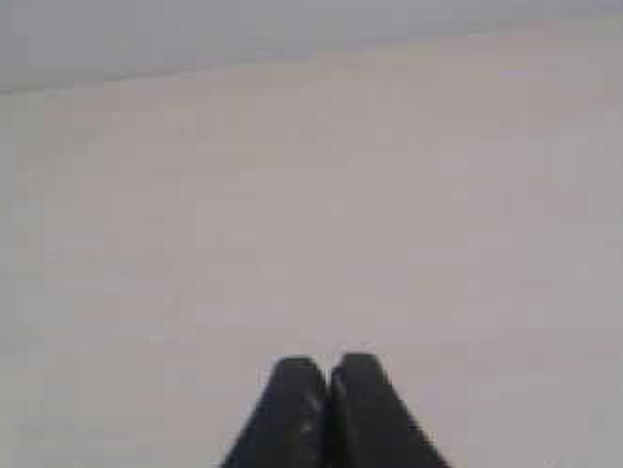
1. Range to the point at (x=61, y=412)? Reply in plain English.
The distance from the camera to the point at (x=61, y=412) comes out to 42 cm.
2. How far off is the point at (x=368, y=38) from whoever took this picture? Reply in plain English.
The camera sees the point at (x=368, y=38) at a depth of 68 cm.
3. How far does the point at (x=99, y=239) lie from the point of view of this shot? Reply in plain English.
The point at (x=99, y=239) lies at roughly 52 cm from the camera.
